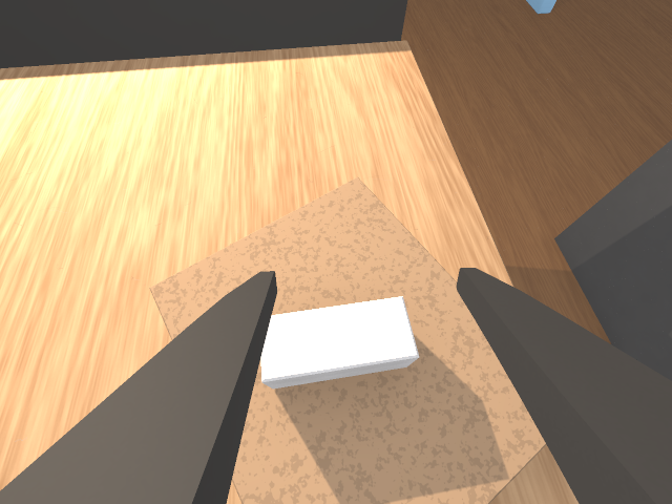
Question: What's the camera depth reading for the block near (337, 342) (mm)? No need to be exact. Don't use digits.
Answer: One hundred forty-seven millimetres

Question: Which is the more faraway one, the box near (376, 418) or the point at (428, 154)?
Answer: The point at (428, 154)

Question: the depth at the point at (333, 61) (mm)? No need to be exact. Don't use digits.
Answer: Three hundred sixty-six millimetres

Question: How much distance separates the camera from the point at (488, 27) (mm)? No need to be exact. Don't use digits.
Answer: One thousand seven hundred twenty-two millimetres

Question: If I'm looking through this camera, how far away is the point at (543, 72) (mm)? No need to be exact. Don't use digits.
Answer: One thousand five hundred twenty-four millimetres

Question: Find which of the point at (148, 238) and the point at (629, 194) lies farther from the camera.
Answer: The point at (629, 194)

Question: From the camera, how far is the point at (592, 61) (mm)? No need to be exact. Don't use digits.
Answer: One thousand five hundred seventy-two millimetres

